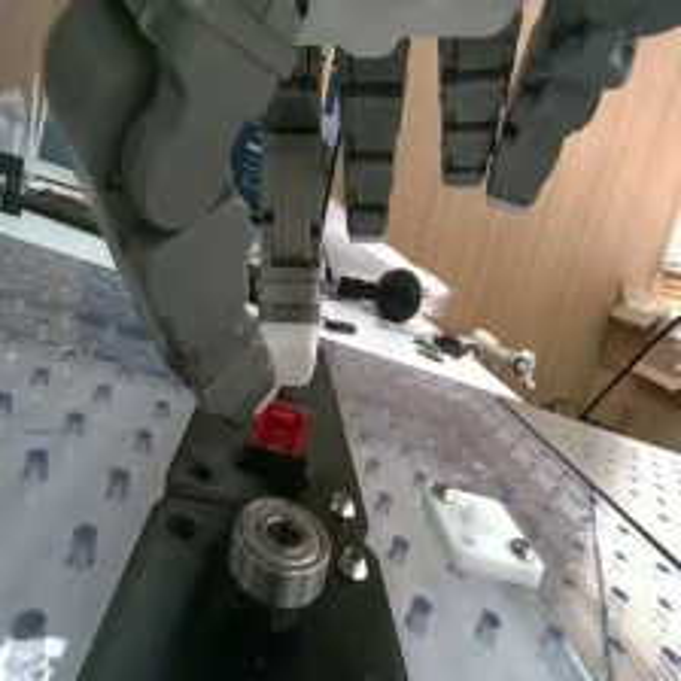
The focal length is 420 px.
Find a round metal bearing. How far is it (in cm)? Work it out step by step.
Pixel: (281, 554)
Endpoints: (232, 553), (329, 553)
Size in the image = 329 - 232 = 97 px
Real size ≈ 2.2 cm
Distance = focal length * real size / size in the image = 420 * 2.2 / 97 = 9.5 cm
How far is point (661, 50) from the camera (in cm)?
270.7
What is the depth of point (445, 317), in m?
2.71
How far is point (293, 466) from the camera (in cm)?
15.3
